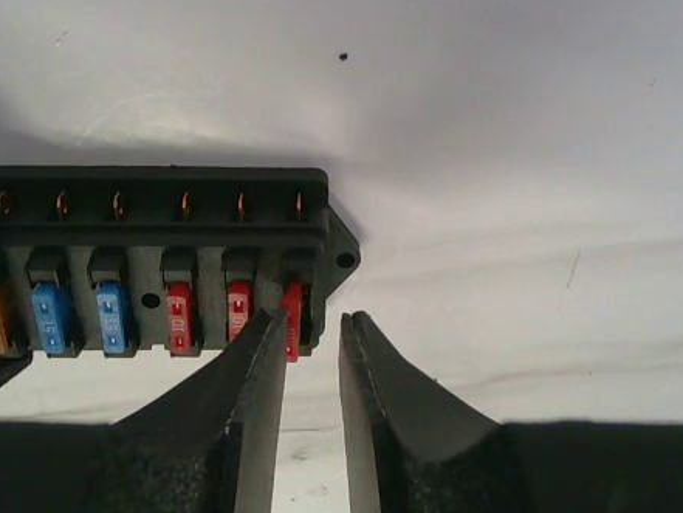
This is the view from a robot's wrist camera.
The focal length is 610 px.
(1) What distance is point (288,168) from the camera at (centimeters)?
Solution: 16.9 centimeters
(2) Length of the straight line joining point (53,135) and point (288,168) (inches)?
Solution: 2.5 inches
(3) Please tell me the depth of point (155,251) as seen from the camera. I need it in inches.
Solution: 6.0 inches
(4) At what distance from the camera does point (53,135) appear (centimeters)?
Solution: 16.1 centimeters
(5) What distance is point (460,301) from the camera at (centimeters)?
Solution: 20.1 centimeters
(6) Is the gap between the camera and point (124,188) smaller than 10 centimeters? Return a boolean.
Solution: False
